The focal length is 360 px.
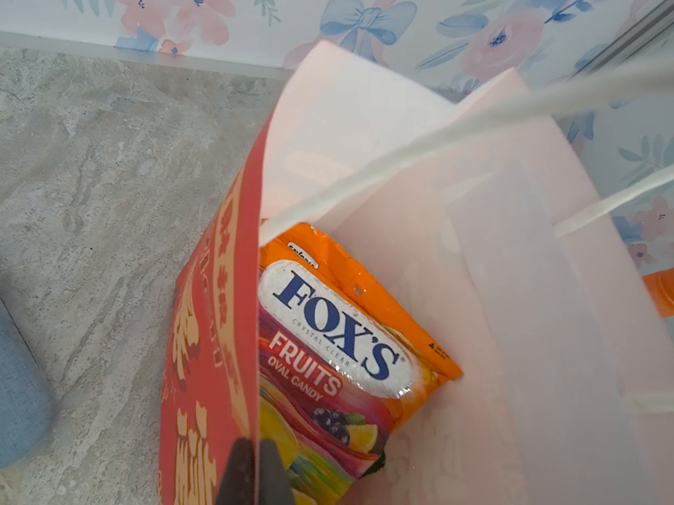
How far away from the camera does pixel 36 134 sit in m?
0.311

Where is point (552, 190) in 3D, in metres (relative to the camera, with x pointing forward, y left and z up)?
(0.180, -0.089, 0.025)

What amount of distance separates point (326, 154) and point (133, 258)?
23.9 centimetres

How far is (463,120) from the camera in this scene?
17.0 cm

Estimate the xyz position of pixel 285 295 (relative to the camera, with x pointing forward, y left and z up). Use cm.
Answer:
(21.3, 3.2, -2.4)

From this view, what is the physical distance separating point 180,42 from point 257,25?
105 mm

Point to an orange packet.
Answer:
(339, 331)

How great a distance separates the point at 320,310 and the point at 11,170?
12.75 inches

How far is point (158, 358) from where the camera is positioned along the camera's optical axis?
0.296 meters

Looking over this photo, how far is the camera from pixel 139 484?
0.256m

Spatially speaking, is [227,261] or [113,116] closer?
[227,261]

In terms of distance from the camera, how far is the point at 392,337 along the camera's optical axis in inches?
8.43

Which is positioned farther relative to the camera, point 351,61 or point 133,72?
point 133,72

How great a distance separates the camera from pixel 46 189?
297 millimetres

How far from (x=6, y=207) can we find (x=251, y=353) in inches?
13.62

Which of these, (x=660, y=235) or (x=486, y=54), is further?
(x=660, y=235)

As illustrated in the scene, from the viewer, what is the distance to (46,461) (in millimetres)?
230

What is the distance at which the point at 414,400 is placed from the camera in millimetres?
206
